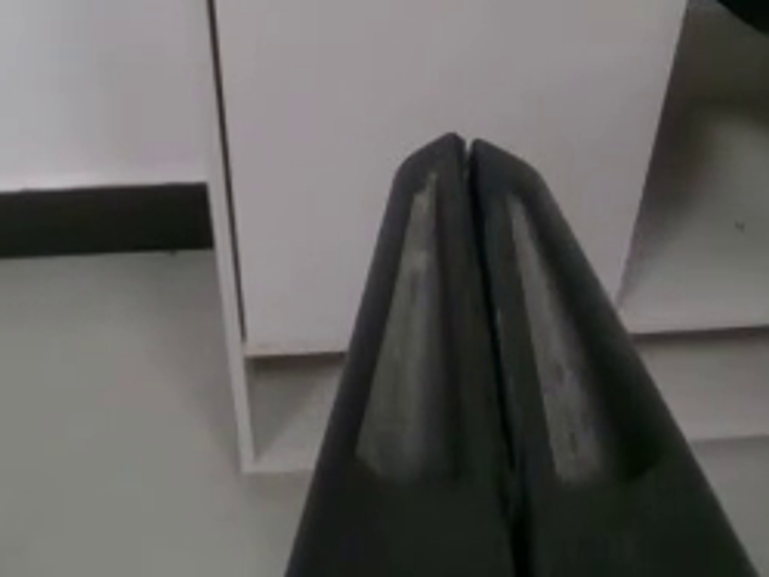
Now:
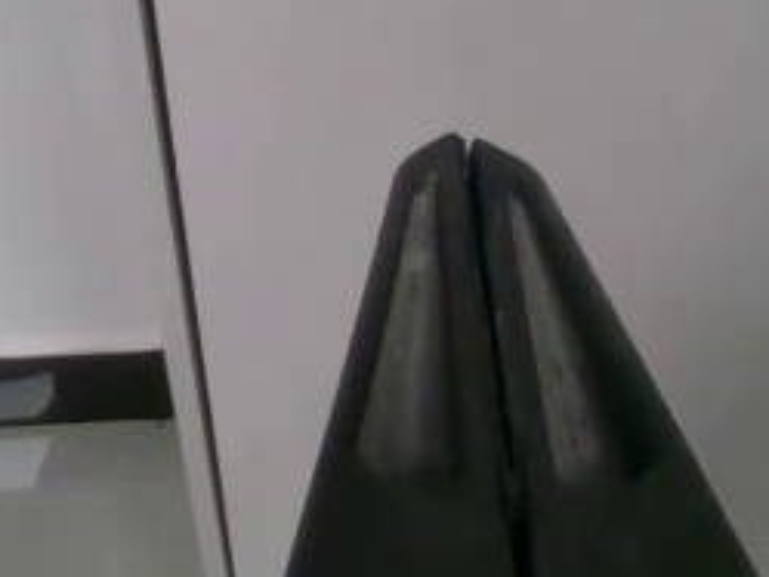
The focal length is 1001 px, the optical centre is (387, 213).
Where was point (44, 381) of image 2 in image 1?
[89, 210]
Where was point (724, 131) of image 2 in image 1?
out of view
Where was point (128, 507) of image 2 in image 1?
[150, 309]
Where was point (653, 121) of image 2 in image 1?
out of view
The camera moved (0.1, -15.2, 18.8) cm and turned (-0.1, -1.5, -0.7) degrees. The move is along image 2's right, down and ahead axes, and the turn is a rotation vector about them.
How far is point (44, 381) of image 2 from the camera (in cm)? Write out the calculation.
Match in image 1: (89, 210)
Lens distortion: small
Corrected for the turn = (89, 210) rotated by (0.1, 1.5, 0.7) degrees = (117, 205)
Shift in y = 205 − 381 = -176 px
Pixels from centre = 205 − 213 = -8 px
Depth = (focal length × move down − pixels from centre × move ahead) / shift = (1001 × (-15.2) − (-8) × 18.8) / (-176) = (-15215.2 − (-150.4)) / (-176) = -15064.8 / (-176) = 85.6 cm
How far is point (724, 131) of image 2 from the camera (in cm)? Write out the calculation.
Match in image 1: out of view, so can't triangulate
Estimated depth ≈ 32.8 cm
